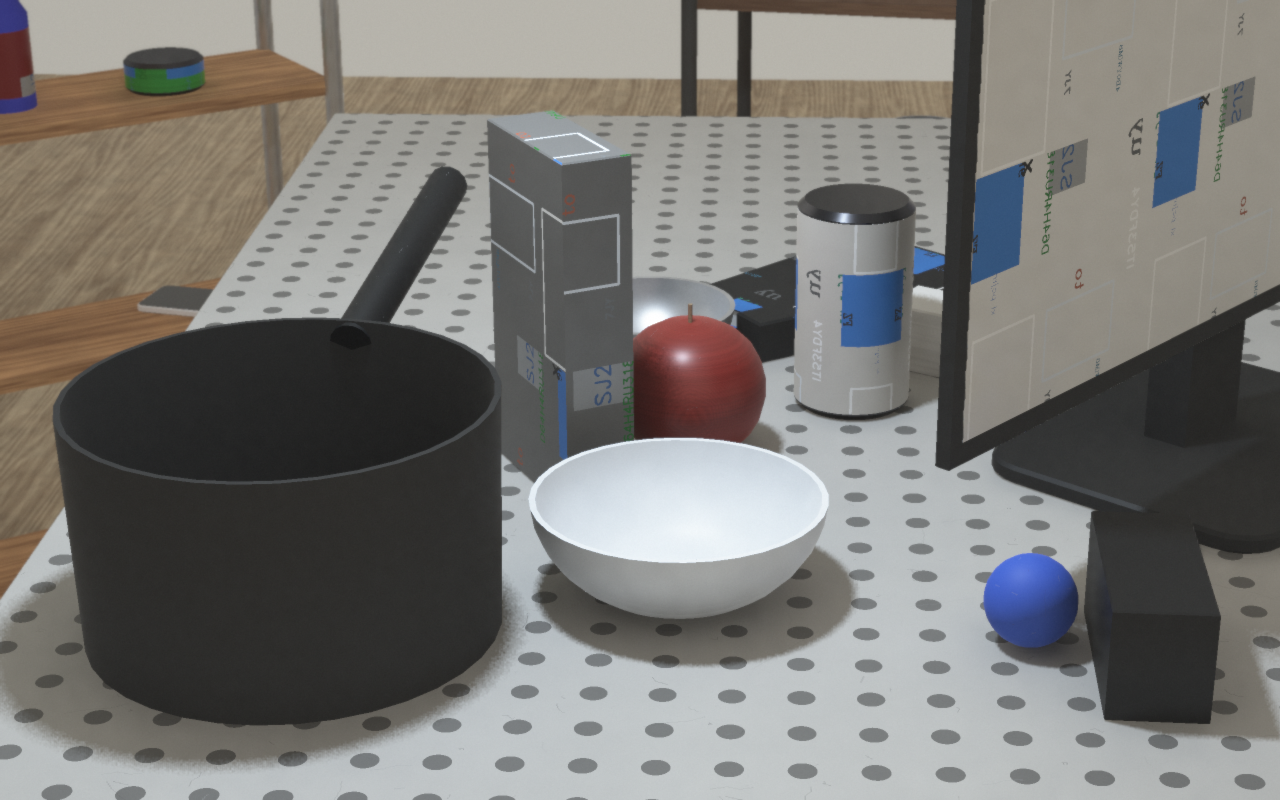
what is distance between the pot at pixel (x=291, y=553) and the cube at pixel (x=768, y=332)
48.7 centimeters

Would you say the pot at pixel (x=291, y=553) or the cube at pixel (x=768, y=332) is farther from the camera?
the cube

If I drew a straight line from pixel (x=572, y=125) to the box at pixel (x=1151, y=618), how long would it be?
40.2 centimeters

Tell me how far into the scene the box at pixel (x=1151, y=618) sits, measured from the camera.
96.5 centimeters

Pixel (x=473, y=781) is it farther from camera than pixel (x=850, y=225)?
no

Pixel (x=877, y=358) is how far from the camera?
128.1 centimeters

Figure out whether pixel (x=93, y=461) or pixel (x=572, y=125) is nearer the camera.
pixel (x=93, y=461)

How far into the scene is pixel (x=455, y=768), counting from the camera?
95.2 centimeters

